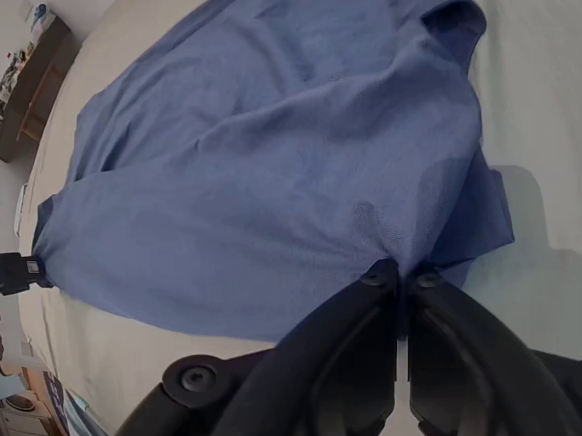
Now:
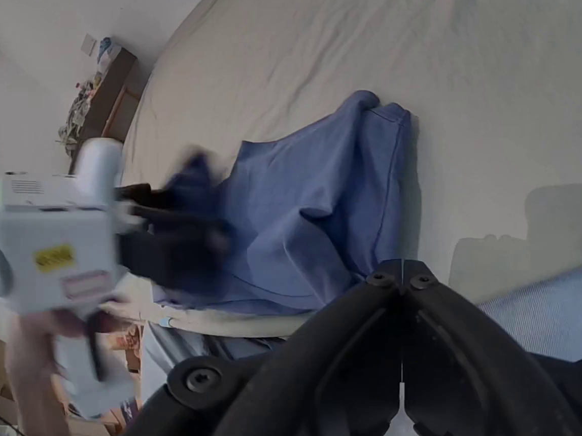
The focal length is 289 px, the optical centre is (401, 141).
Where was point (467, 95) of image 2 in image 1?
hidden
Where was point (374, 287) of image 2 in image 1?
on the gripper
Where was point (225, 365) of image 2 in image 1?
on the gripper
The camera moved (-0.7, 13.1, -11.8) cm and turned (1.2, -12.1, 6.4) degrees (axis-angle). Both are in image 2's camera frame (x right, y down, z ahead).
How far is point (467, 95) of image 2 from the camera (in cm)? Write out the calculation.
In image 1: hidden, so can't triangulate
Depth ≈ 22.9 cm
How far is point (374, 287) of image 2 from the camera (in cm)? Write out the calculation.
In image 1: it moves with the camera, so can't triangulate
Depth ≈ 8.5 cm
